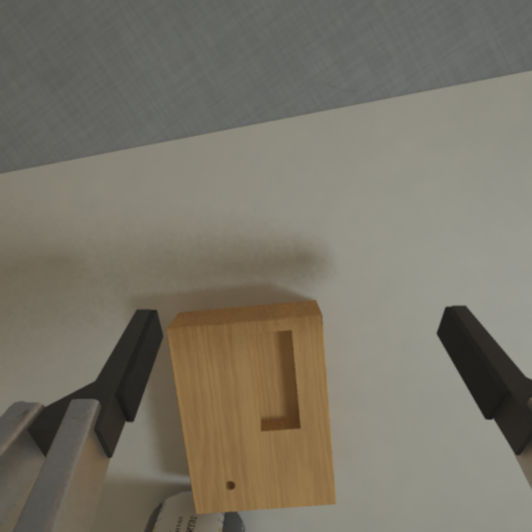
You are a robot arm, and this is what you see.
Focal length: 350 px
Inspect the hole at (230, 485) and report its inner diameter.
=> 0.5 cm
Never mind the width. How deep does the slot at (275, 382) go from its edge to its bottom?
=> 0.7 cm
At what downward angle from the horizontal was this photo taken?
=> 79°
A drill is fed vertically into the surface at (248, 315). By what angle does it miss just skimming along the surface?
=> 0°
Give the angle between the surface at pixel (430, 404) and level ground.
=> 0°
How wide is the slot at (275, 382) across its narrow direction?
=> 1.8 cm
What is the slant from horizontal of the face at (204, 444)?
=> 0°
